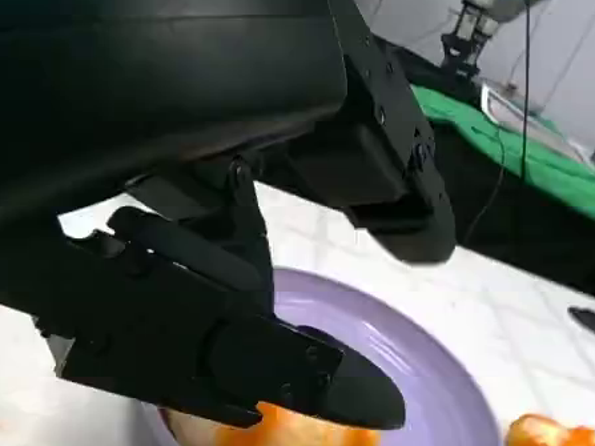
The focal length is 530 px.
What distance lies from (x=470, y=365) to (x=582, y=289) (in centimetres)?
59.5

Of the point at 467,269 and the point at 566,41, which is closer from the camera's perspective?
the point at 467,269

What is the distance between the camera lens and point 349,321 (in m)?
0.351

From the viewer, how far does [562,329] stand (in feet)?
1.626

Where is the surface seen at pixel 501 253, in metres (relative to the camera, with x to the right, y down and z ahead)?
(0.343, 0.051, 0.854)

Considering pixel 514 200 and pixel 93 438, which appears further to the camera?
pixel 514 200

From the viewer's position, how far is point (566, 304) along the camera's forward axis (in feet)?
1.829

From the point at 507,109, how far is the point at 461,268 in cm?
71.8

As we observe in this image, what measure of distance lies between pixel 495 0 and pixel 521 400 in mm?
1134

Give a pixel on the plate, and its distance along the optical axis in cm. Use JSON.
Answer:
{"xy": [449, 441], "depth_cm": 27.9}

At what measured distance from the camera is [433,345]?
1.091 feet

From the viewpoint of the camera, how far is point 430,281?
48.6cm

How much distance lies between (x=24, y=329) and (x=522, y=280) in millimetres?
497

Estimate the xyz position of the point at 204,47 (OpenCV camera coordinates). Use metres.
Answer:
(-0.012, -0.022, 0.069)

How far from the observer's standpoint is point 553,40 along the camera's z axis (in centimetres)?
186.3

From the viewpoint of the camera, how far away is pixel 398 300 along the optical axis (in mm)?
432

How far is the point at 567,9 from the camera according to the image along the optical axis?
1823 millimetres

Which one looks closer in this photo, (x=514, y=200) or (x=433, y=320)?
(x=433, y=320)
